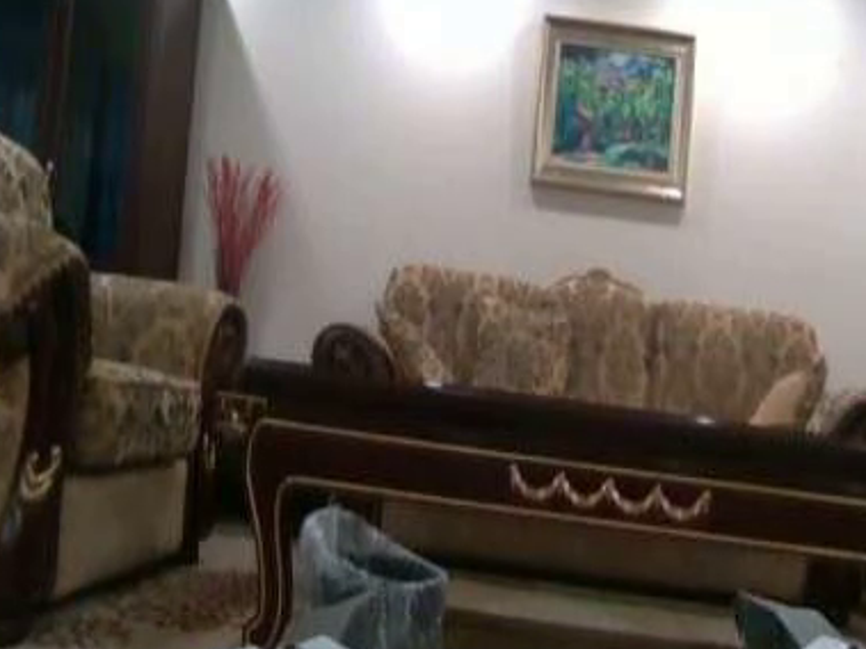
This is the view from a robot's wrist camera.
Is the framed painting small enough across to fit a 2m opening?
A. Yes B. No
A
